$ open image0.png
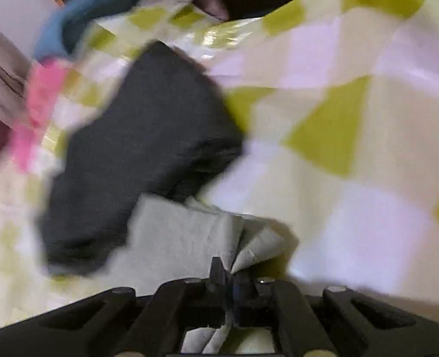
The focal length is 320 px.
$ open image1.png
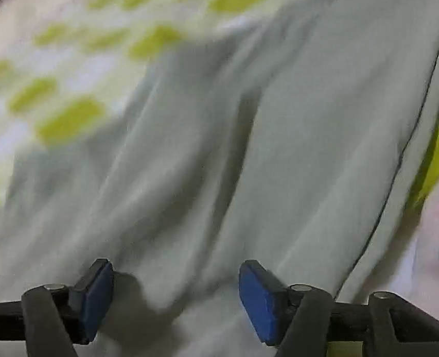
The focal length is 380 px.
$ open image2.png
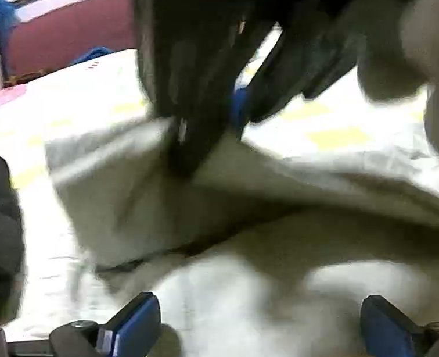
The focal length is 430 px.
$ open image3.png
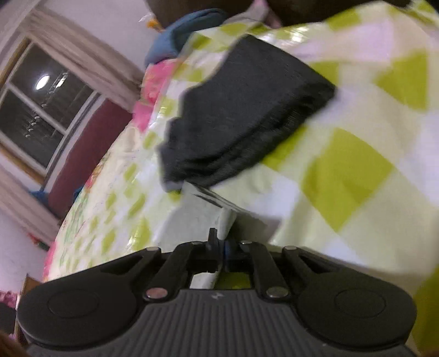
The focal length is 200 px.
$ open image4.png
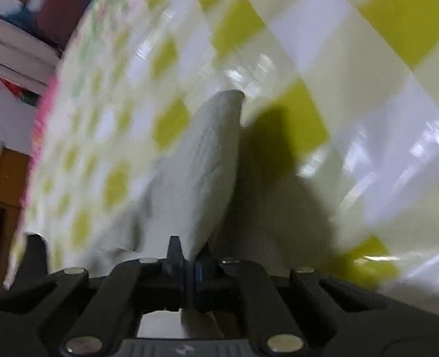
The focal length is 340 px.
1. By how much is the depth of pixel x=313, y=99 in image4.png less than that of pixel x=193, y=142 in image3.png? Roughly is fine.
5cm.
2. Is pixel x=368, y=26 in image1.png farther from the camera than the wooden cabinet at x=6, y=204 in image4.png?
No.
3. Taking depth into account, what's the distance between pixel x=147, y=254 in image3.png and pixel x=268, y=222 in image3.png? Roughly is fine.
10cm.
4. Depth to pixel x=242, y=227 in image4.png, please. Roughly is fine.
20cm.
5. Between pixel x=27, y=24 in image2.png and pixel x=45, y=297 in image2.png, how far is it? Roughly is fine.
239cm.
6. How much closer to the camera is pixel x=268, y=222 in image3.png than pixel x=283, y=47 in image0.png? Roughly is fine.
9cm.
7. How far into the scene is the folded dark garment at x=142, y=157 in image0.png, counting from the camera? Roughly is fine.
27cm.
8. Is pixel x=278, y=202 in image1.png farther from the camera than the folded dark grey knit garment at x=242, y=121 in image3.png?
No.
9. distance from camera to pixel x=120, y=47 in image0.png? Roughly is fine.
51cm.
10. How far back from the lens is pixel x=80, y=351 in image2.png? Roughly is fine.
9cm.
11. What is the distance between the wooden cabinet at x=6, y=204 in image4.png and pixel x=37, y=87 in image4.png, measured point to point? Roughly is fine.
120cm.
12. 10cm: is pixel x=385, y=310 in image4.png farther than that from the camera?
No.
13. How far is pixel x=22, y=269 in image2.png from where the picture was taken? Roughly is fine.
30cm.
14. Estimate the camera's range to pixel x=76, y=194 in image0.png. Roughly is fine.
28cm.
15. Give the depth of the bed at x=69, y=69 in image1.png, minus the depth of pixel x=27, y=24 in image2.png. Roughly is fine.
-181cm.
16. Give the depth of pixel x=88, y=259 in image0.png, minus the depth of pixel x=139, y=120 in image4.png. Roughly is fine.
-13cm.
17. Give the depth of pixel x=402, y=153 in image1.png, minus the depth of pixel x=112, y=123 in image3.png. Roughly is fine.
-171cm.
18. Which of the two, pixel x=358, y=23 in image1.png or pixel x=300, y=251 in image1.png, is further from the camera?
Pixel x=358, y=23 in image1.png.
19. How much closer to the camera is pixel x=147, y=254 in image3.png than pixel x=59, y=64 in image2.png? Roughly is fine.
212cm.
